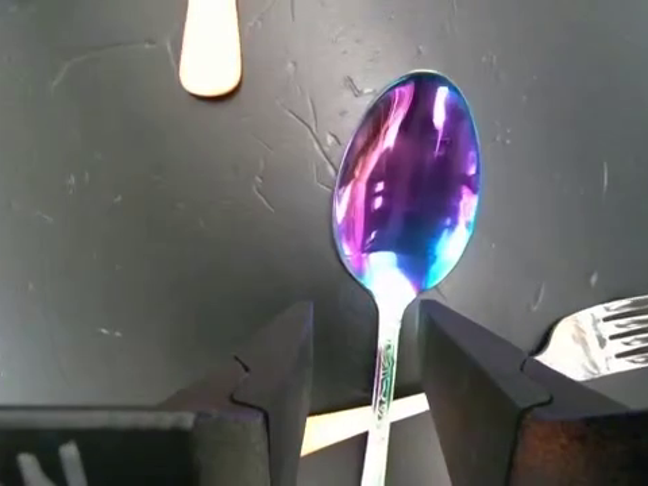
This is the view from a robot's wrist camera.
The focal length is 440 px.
the point at (x=591, y=313) depth value	140 mm
the point at (x=73, y=143) range from camera	149 mm
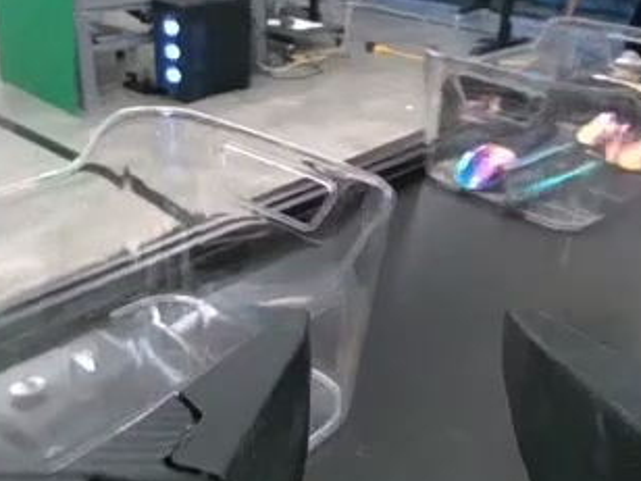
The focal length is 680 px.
the point at (x=400, y=300) depth value	395 mm
the point at (x=334, y=471) range from camera	282 mm
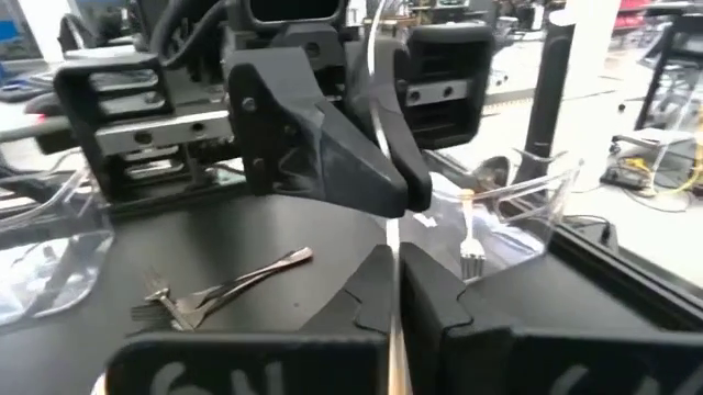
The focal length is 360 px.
the point at (x=510, y=130) depth value	3250 mm
the point at (x=244, y=213) range from camera	487 mm
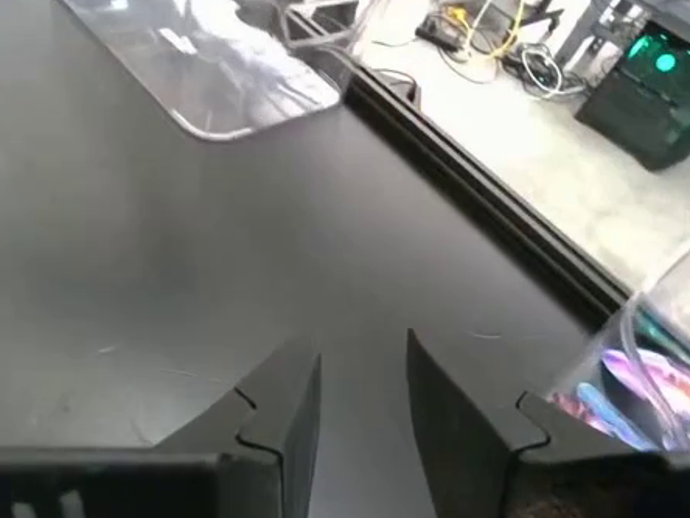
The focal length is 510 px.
the point at (x=384, y=134) depth value	405 mm
the point at (x=149, y=307) range from camera	247 mm
